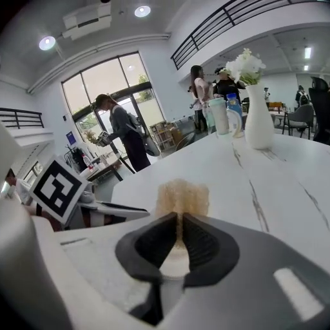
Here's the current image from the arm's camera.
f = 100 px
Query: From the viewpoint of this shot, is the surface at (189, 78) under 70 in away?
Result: Nope
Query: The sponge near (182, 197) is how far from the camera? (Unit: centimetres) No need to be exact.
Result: Roughly 12 cm from the viewpoint.
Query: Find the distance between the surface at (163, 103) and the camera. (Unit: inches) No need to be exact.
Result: 144 in, roughly.
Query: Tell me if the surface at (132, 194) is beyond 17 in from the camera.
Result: Nope
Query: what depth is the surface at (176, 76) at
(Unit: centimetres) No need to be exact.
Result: Looks like 337 cm.
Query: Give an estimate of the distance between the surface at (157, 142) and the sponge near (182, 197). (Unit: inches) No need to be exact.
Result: The distance is about 123 in.
